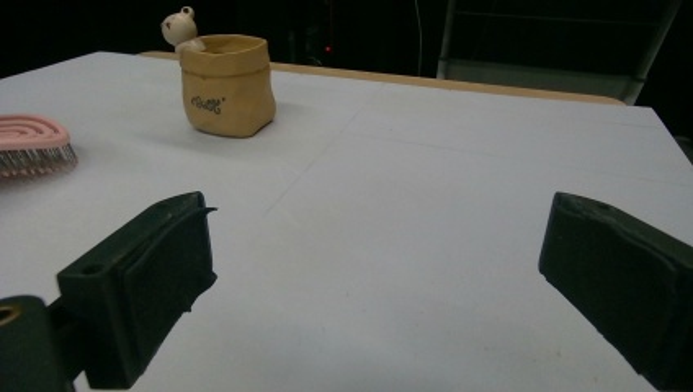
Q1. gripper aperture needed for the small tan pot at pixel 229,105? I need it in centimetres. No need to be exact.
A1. 8 cm.

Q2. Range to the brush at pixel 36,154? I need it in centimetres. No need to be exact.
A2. 27 cm.

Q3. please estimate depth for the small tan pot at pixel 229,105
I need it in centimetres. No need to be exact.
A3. 31 cm.

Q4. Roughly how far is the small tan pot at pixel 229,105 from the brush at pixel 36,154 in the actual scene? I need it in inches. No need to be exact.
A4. 6 in.

